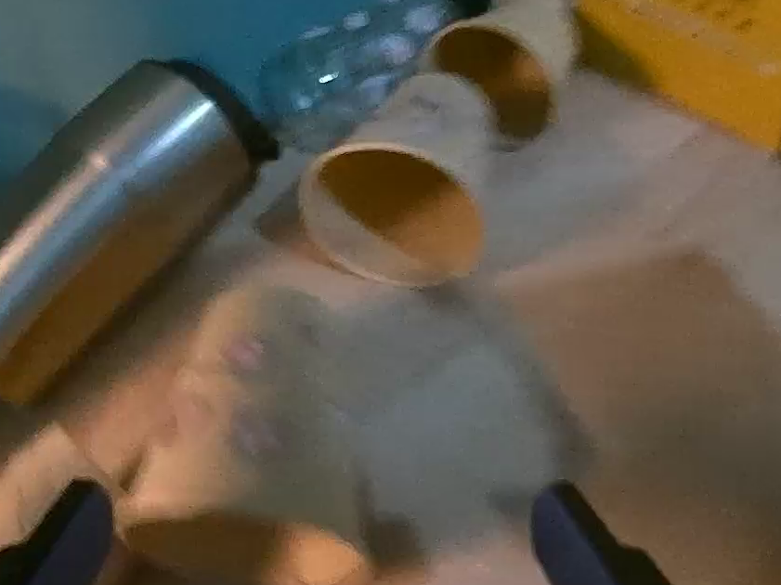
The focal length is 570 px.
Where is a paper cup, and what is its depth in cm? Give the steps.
Location: (390, 203)
Opposite edges: (307, 169), (482, 184)
Size in the image = √((482 - 307)² + (184 - 169)²) = 176 px
Real size ≈ 6.6 cm
Distance from the camera = focal length × real size / size in the image = 570 × 6.6 / 176 = 21.4 cm
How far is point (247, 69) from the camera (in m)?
0.299
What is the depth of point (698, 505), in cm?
15.9
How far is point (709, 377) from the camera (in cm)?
18.2
